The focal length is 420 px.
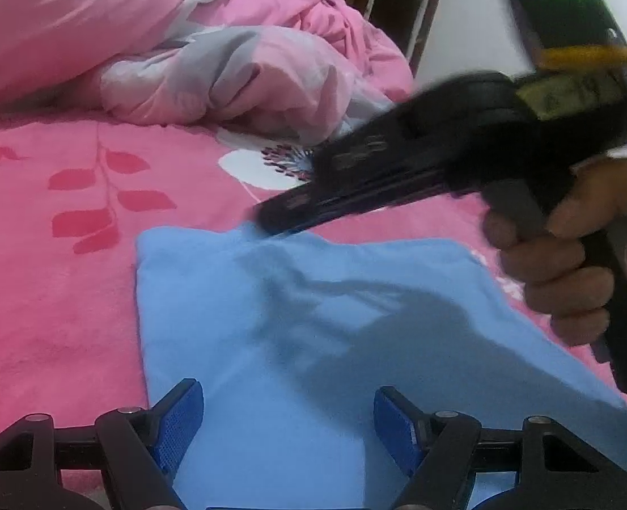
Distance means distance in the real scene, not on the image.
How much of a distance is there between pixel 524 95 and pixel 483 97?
0.054ft

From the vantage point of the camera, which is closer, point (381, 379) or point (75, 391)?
point (75, 391)

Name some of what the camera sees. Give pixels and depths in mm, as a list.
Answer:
- rumpled quilt [231, 67]: 464 mm
- blue cloth [343, 328]: 199 mm

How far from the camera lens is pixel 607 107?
112 millimetres

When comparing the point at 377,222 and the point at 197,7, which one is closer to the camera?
the point at 377,222

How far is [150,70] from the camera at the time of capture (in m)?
0.477

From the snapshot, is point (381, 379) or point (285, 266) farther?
point (285, 266)

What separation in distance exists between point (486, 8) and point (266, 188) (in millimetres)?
1876

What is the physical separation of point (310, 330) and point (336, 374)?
0.029 m

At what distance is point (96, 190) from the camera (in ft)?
1.027

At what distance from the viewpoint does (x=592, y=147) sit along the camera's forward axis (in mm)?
130

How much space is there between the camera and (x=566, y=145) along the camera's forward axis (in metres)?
0.130

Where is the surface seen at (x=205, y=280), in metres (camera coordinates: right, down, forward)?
(-0.054, 0.012, 0.206)

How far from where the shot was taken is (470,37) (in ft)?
5.761

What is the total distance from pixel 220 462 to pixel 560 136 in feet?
0.514

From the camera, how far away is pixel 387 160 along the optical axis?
0.147m

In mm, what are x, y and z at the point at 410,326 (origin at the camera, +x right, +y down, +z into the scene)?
(50, 36, 211)

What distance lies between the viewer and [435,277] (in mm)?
261
